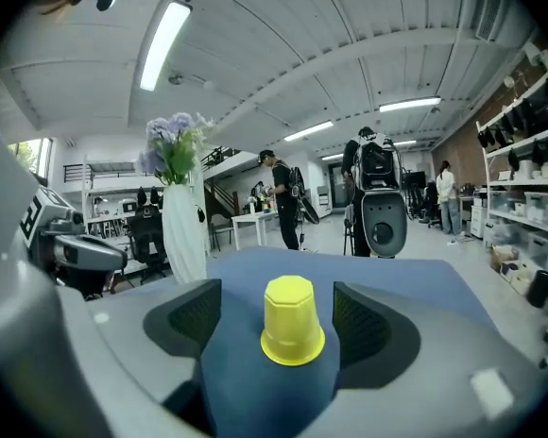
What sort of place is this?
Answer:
It looks like an indoor workshop or lab with a white ceiling, shelves and people in the background.
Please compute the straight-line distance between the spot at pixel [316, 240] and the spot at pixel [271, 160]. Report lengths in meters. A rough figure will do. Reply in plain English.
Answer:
2.0 metres or so.
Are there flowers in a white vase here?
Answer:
Yes, there are.
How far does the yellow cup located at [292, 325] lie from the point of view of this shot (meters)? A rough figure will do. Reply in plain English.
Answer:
About 0.1 metres from the camera.
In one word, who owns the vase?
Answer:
Unknown
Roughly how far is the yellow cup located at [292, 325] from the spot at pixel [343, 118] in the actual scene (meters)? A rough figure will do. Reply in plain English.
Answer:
Somewhere around 4.2 metres.
